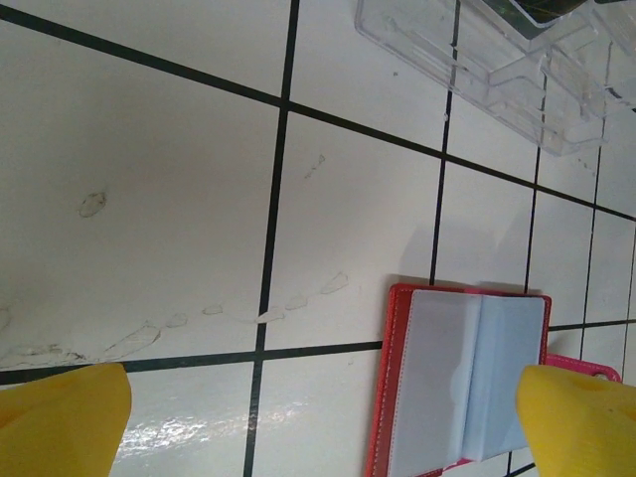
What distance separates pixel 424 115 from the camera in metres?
0.20

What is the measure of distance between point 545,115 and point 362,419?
0.23 metres

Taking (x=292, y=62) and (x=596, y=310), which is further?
(x=596, y=310)

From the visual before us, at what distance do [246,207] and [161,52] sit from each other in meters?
0.06

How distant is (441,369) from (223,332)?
0.397 ft

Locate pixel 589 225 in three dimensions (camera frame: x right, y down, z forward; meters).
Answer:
(0.225, -0.013, 0.320)

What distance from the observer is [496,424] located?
23.5cm

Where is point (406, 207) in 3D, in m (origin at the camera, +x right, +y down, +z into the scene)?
(0.045, -0.017, 0.197)

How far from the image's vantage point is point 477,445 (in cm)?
22.5

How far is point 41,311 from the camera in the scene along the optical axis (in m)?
0.11

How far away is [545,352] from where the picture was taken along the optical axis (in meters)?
0.27

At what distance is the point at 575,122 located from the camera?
0.968ft

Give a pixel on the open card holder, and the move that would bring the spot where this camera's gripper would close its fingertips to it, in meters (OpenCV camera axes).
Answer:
[467,378], offset (0.083, 0.042, 0.124)

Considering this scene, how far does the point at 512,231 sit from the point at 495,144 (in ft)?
0.19

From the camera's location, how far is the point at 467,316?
0.21 m

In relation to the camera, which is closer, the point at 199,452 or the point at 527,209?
the point at 199,452

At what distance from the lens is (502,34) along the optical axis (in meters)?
0.23

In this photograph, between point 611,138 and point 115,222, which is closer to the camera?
point 115,222
